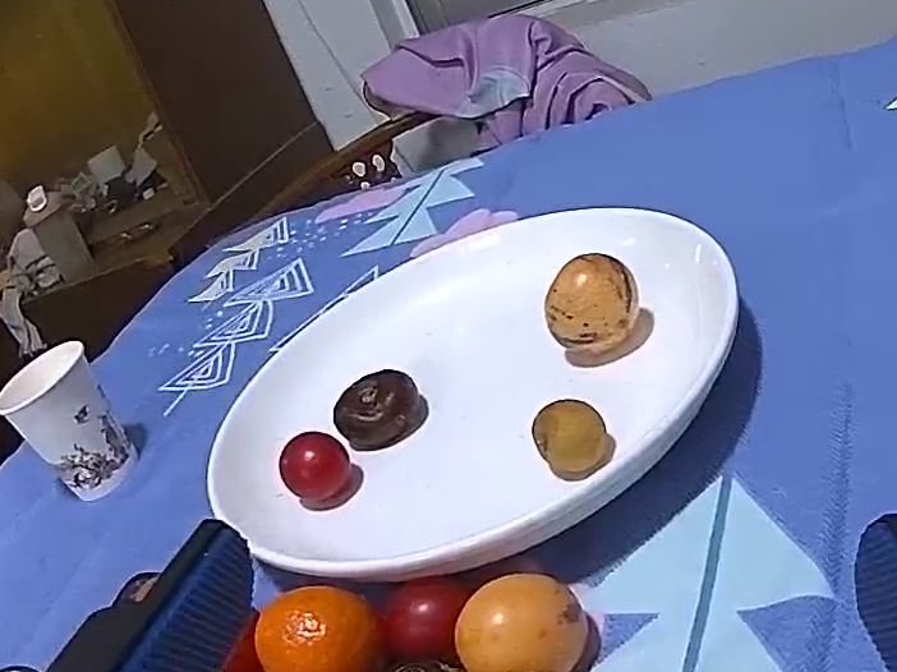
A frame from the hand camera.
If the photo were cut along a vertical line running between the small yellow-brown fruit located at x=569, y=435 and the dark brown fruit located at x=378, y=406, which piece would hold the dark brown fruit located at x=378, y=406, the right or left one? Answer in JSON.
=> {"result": "left"}
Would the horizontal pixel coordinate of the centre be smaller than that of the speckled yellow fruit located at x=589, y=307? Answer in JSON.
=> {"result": "yes"}
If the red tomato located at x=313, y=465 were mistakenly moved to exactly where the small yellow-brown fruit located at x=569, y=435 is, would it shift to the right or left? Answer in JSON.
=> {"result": "right"}
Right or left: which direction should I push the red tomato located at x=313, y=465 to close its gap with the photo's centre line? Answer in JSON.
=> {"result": "right"}
